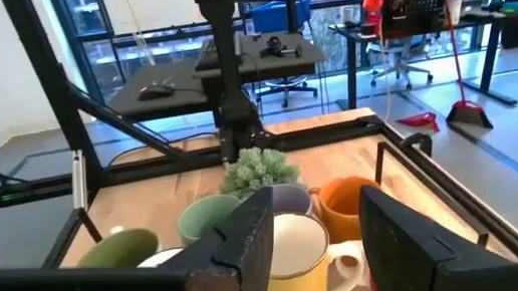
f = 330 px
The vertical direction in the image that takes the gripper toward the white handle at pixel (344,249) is down.
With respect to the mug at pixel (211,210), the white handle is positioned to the right in the frame.
